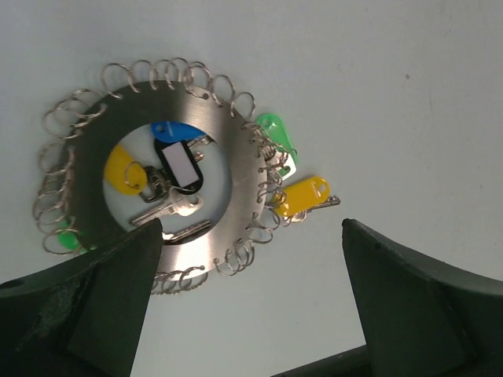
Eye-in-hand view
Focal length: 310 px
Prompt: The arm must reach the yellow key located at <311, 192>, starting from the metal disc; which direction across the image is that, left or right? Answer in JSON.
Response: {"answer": "right"}

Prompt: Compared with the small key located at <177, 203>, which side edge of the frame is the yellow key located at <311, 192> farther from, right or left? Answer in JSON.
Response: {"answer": "left"}

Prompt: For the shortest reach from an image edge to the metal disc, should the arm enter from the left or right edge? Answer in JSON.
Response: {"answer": "left"}

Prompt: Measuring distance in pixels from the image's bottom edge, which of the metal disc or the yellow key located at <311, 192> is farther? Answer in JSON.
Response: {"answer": "the metal disc"}

